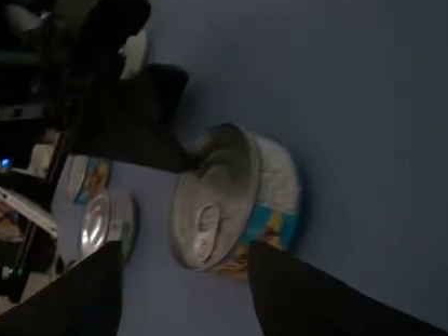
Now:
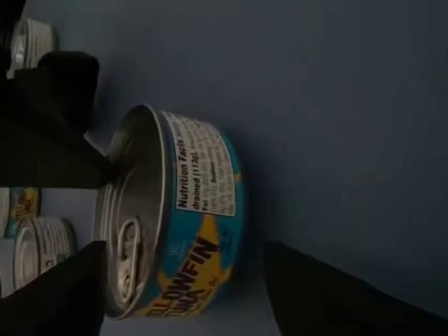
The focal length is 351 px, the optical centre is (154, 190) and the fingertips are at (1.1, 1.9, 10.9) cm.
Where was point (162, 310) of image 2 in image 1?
[230, 270]
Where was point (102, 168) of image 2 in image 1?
[184, 160]
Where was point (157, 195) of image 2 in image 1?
[241, 192]
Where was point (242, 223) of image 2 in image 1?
[296, 219]
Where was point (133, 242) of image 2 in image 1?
[212, 220]
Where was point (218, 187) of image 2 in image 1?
[287, 194]
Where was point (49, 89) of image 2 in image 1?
[151, 93]
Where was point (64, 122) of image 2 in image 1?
[156, 119]
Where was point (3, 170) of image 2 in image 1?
[109, 145]
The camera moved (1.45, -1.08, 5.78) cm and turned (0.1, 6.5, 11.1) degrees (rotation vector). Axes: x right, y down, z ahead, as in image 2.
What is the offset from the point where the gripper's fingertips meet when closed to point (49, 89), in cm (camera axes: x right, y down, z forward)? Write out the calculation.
Same point in image 1: (151, 93)
Lens distortion: small
With the camera's turn undone = (151, 93) rotated by (-0.1, -6.5, -11.1) degrees = (92, 99)
Disparity in x = 92 - 49 = 43 px
Pixels from centre = 92 - 154 = -62 px
Depth = (focal length * move right - pixels from centre * move ahead) / disparity = (351 * 1.45 - (-62) * 5.78) / 43 = (508.95 - (-358.36)) / 43 = 867.31 / 43 = 20.2 cm
Right of the camera = (x - centre x) * depth / focal length = (49 - 154) * 20.2 / 351 = -6.0 cm
Down from the camera = (y - centre y) * depth / focal length = (89 - 190) * 20.2 / 351 = -5.8 cm
From the fingertips = (right, down, depth) - fingertips = (-6.0, -5.8, 20.2) - (1.1, 1.9, 10.9) = (-7.1, -7.7, 9.3) cm
Would closing now pinch that exact spot? no
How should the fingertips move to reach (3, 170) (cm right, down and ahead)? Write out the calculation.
Same point in image 1: (109, 145)
Lens distortion: small
With the camera's turn undone = (109, 145) rotated by (-0.1, -6.5, -11.1) degrees = (60, 158)
Disparity in x = 60 - 3 = 57 px
Pixels from centre = 60 - 154 = -94 px
Depth = (focal length * move right - pixels from centre * move ahead) / disparity = (351 * 1.45 - (-94) * 5.78) / 57 = (508.95 - (-543.32)) / 57 = 1052.27 / 57 = 18.5 cm
Right of the camera = (x - centre x) * depth / focal length = (3 - 154) * 18.5 / 351 = -8.0 cm
Down from the camera = (y - centre y) * depth / focal length = (170 - 190) * 18.5 / 351 = -1.1 cm
From the fingertips = (right, down, depth) - fingertips = (-8.0, -1.1, 18.5) - (1.1, 1.9, 10.9) = (-9.1, -3.0, 7.6) cm
Would closing now pinch that exact spot? no
